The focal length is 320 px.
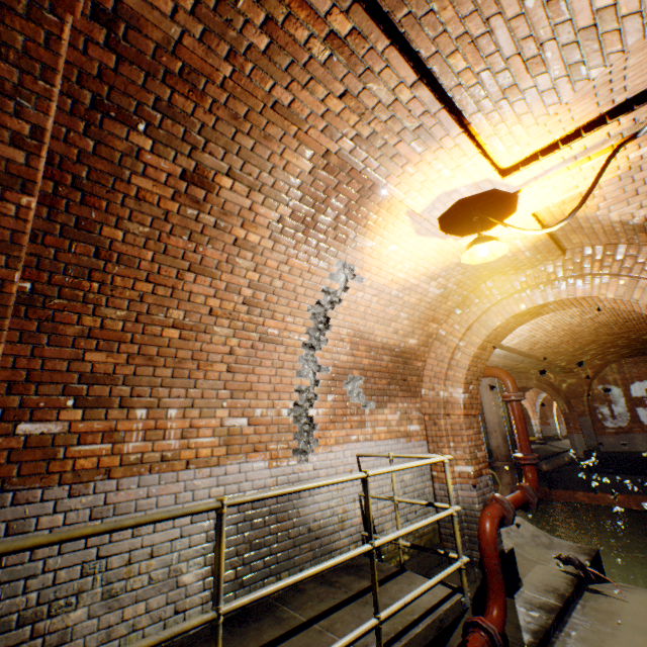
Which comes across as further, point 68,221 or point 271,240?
point 271,240

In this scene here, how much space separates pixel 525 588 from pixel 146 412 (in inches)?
231

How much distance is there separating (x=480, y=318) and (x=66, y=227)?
5577 millimetres

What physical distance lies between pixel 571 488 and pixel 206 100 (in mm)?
18583

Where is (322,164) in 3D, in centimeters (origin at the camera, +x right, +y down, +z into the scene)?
(0, -141, 287)

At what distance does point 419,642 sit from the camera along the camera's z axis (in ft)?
8.47

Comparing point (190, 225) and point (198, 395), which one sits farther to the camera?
point (198, 395)

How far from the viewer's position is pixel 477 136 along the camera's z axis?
2.72 meters

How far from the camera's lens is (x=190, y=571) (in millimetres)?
2844

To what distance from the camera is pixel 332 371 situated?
4453 mm

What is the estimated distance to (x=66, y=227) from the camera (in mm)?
2389

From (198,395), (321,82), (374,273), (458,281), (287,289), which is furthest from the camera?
(458,281)

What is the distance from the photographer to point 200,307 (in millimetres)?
3178

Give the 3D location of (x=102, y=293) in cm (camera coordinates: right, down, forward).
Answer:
(-181, -24, 266)

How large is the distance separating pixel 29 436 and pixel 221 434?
58.6 inches

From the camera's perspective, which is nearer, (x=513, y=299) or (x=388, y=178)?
(x=388, y=178)

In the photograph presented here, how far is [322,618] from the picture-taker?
112 inches

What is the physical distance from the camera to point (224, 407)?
3379 millimetres

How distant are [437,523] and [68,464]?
5353 mm

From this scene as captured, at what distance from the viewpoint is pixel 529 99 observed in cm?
230

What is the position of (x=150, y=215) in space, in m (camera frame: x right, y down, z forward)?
(-1.41, -0.88, 2.63)

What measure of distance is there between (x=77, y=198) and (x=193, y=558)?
3.11 m

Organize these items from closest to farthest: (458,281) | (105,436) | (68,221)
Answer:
(68,221), (105,436), (458,281)
